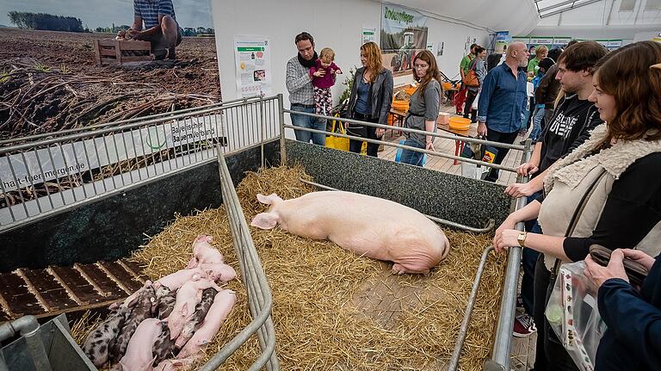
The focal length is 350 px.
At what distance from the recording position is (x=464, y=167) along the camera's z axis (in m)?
3.93

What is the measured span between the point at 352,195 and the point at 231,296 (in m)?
1.29

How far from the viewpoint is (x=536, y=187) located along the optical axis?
2.10 metres

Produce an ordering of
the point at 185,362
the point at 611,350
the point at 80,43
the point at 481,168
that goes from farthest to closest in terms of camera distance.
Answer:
the point at 481,168
the point at 80,43
the point at 185,362
the point at 611,350

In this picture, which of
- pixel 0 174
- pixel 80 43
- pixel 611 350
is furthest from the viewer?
pixel 80 43

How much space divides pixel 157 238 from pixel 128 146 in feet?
3.23

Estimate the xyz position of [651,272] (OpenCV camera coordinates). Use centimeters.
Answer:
(87, 24, 96)

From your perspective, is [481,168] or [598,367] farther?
[481,168]

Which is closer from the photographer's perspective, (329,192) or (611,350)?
(611,350)

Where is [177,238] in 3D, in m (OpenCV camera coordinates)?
(-1.27, 0.44, 2.95)

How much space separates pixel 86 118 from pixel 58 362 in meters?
2.20

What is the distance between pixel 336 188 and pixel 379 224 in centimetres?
105

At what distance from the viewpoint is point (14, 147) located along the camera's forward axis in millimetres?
1953

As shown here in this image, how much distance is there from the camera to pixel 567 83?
7.25 feet

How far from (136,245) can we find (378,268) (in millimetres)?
1932

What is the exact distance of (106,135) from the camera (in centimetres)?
305

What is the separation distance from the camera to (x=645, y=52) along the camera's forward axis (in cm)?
121

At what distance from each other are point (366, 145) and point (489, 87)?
172cm

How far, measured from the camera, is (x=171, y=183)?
3002mm

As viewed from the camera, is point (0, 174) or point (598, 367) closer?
point (598, 367)

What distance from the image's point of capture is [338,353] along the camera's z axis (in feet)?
6.28

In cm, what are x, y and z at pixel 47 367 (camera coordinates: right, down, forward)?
(-99, 64, 124)

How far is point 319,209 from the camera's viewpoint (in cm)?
293
